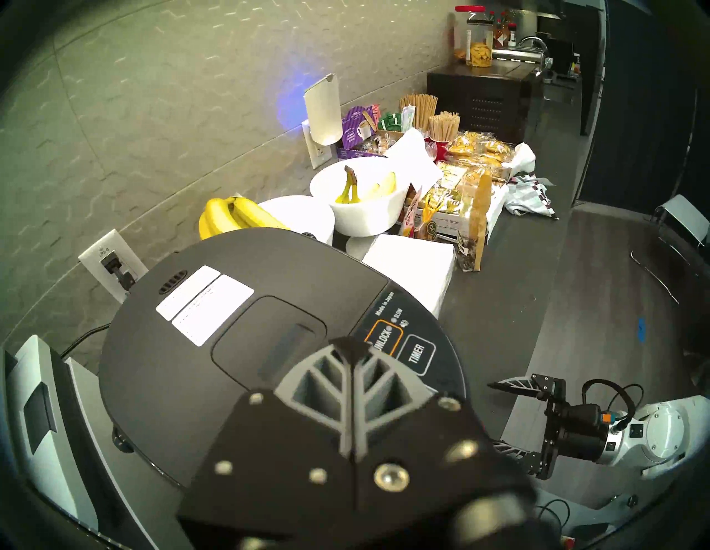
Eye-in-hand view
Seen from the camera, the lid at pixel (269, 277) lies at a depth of 20.1 centimetres.
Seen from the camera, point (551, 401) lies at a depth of 35.6 centimetres.
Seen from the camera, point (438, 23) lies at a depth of 86.7 centimetres.
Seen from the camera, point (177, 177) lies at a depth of 43.6 centimetres.
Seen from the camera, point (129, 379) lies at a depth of 15.9 centimetres.
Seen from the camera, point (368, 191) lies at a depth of 64.8 centimetres.
